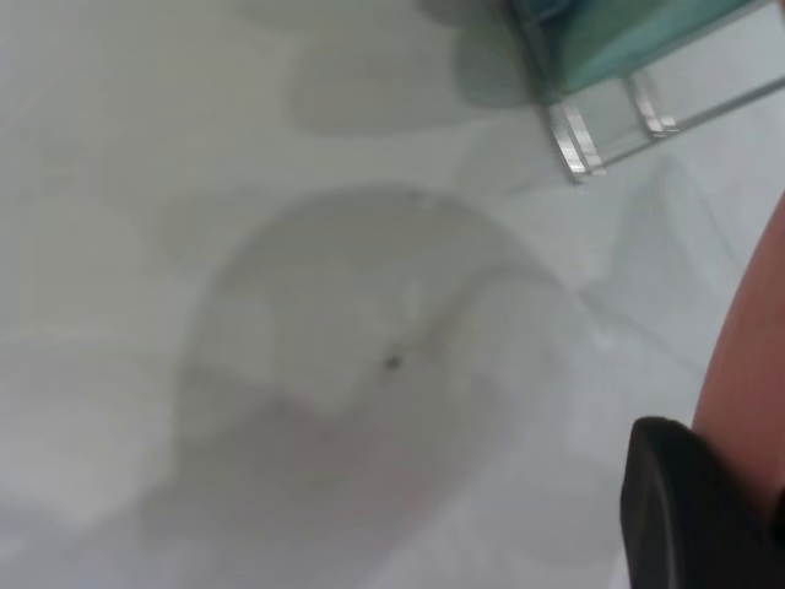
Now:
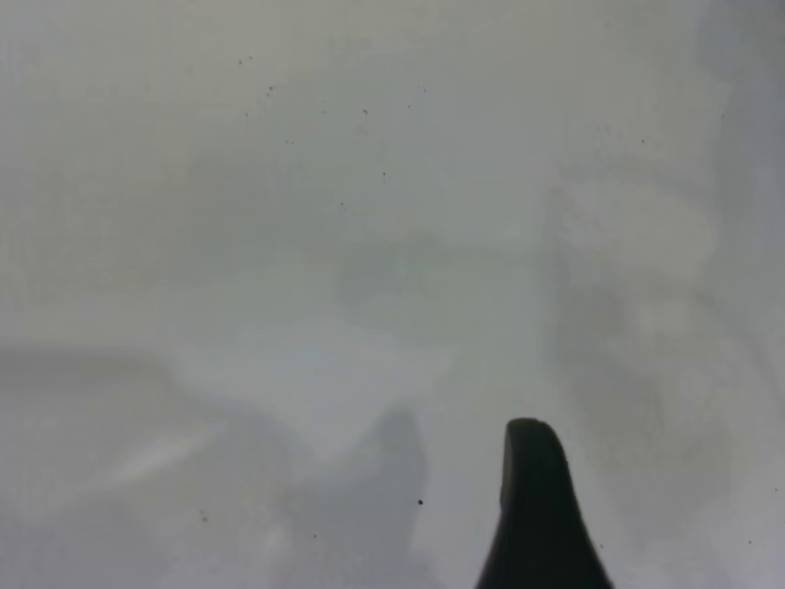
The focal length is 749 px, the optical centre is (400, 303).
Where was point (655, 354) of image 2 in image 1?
[145, 277]
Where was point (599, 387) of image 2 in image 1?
[44, 340]
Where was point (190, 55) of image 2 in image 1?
out of view
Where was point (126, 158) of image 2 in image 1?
out of view
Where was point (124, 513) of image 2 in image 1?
out of view
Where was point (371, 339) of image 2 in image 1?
out of view
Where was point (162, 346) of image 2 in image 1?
out of view
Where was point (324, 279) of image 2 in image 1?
out of view
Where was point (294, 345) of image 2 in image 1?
out of view
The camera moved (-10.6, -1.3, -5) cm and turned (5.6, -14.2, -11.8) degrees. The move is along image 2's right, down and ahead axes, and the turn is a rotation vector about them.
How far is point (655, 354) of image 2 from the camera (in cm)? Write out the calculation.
In image 1: (145, 277)
Lens distortion: small
Without the rotation = (145, 277) rotated by (-5.6, 14.2, 11.8) degrees = (341, 319)
Shift in x = 341 − 655 = -314 px
Pixels from centre = 341 − 400 = -59 px
Depth = (focal length × move right − pixels from centre × move ahead) / shift = (749 × (-10.6) − (-59) × (-5)) / (-314) = (-7939.4 − 295) / (-314) = -8234.4 / (-314) = 26.2 cm
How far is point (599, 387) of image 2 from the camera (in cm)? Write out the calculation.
In image 1: (44, 340)
Lens distortion: small
Without the rotation = (44, 340) rotated by (-5.6, 14.2, 11.8) degrees = (242, 358)
Shift in x = 242 − 599 = -357 px
Pixels from centre = 242 − 400 = -158 px
Depth = (focal length × move right − pixels from centre × move ahead) / shift = (749 × (-10.6) − (-158) × (-5)) / (-357) = (-7939.4 − 790) / (-357) = -8729.4 / (-357) = 24.5 cm
